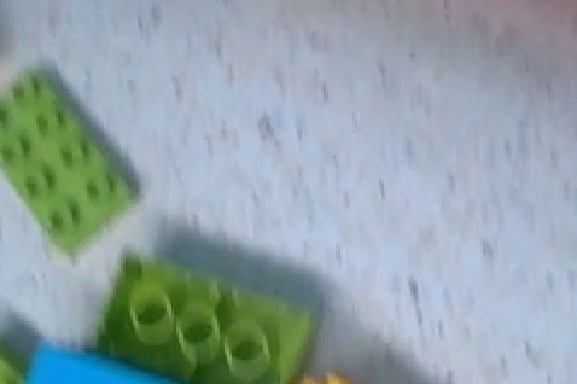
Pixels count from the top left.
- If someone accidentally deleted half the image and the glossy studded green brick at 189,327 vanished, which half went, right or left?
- Left.
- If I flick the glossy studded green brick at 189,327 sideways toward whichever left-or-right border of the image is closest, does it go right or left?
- Left.
